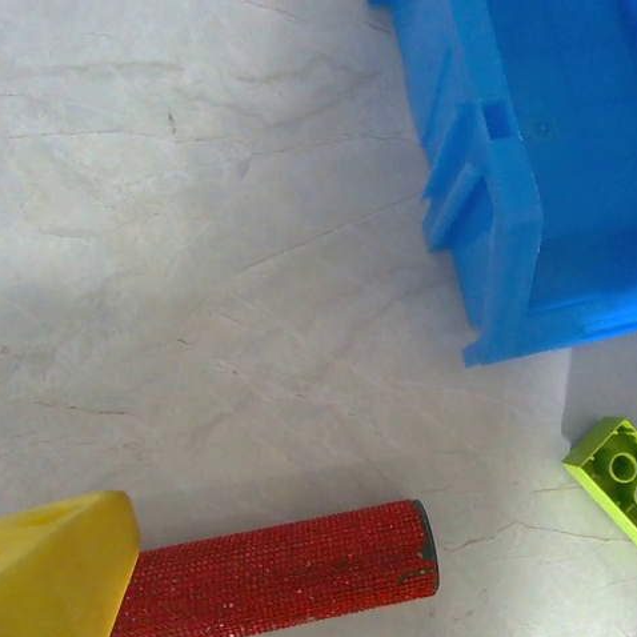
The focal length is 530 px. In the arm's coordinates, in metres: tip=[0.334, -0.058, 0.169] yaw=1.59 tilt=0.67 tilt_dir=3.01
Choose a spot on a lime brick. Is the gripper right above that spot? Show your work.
Lime brick: at (628, 473)
Spot straight below the gripper: (358, 465)
Offset right in the picture ≈ 0.119 m
Offset up in the picture ≈ -0.004 m
Picture right, in the arm's axes = (cos(yaw), sin(yaw)) = (cos(1.59), sin(1.59)) = (-0.019, 1.000)
Picture up, in the arm's axes = (-sin(yaw), cos(yaw)) = (-1.000, -0.019)
Move = offset right × picture right + offset up × picture up = 0.119 × (-0.019, 1.000) + (-0.004) × (-1.000, -0.019) = (0.002, 0.119) m
Goal = tip + move = (0.334, -0.058) + (0.002, 0.119) = (0.336, 0.061) m
Length of the move = √(0.002² + 0.119²) = 0.119 m
Lined up (within 0.02 m)? 0.119 ≥ 0.02, so no
